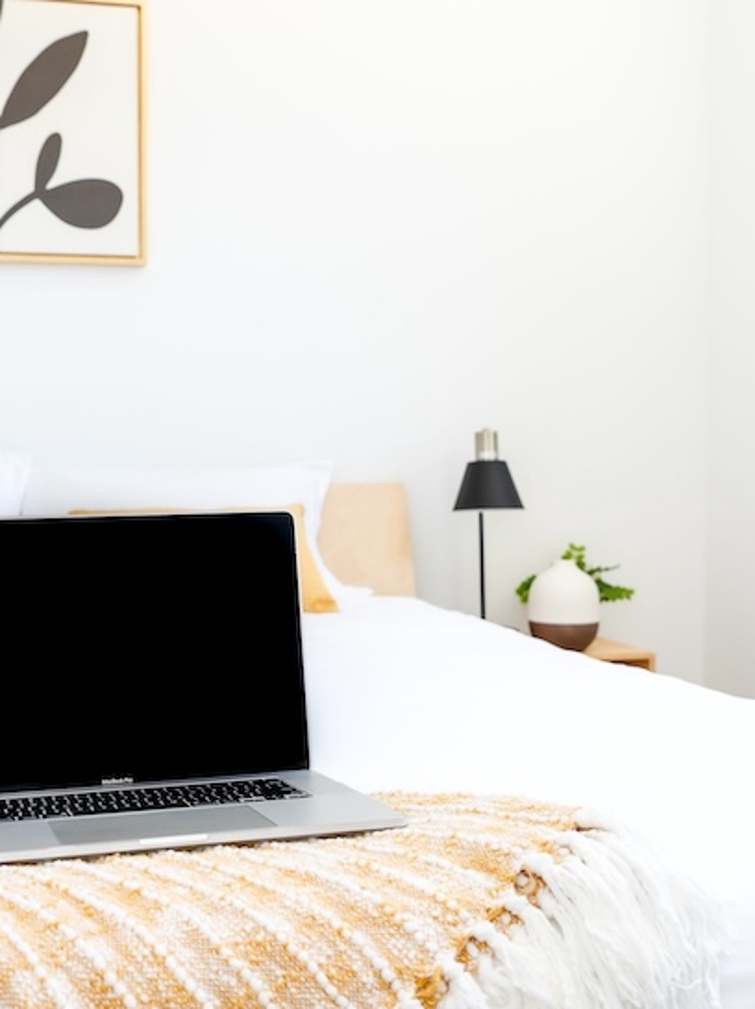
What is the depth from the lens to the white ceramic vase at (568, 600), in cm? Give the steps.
Edge pixels: (564, 559), (564, 649)
True size parallel to the image plane ≈ 22.7 cm
Size in the image = 649 − 559 = 90 px
Focal length ≈ 1340 px
Distance = focal length × true size / size in the image = 1340 × 22.7 / 90 = 338.0 cm
